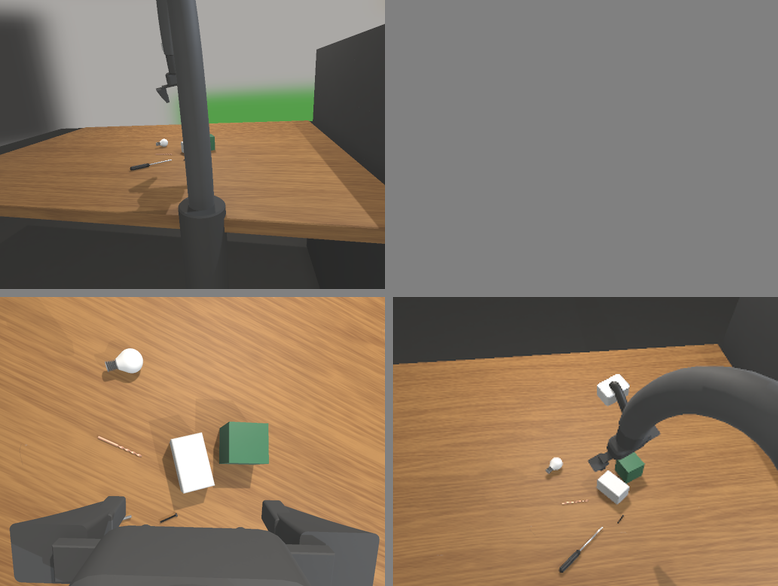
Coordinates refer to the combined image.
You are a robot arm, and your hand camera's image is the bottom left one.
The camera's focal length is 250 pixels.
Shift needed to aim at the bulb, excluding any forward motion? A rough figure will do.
Left 9 cm, up 11 cm.
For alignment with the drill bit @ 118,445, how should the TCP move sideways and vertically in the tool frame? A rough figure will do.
Left 10 cm, up 0 cm.
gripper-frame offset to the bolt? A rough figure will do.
Left 3 cm, down 9 cm, forward 17 cm.
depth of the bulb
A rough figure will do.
31 cm.
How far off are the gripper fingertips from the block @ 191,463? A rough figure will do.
16 cm.
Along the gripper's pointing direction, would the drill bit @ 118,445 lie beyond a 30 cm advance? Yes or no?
No.
